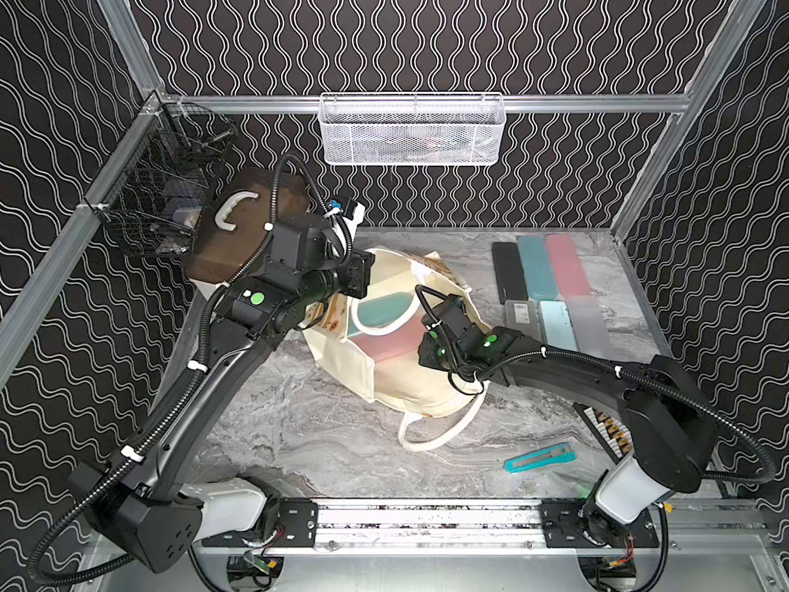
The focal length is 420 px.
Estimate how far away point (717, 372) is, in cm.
87.5
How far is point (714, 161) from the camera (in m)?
0.891
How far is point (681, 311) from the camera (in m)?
0.986
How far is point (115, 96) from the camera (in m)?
0.824
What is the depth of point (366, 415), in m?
0.889
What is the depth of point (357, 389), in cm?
74.5
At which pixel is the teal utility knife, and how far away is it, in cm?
(548, 455), 83.4 cm
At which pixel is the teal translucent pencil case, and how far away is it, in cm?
(542, 284), 109.0 cm
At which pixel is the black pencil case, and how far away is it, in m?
(511, 277), 1.119 m
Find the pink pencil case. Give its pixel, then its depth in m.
(572, 279), 1.120 m
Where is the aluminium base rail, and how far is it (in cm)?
(360, 521), 77.5 cm
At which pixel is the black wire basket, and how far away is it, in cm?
(159, 194), 94.5 cm
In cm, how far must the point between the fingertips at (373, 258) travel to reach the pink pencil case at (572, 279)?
65.0
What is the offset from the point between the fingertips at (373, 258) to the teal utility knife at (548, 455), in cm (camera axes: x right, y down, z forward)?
34.1, 38.7, 11.6
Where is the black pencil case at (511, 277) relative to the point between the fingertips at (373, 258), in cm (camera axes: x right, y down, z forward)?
34.5, 3.5, 40.1
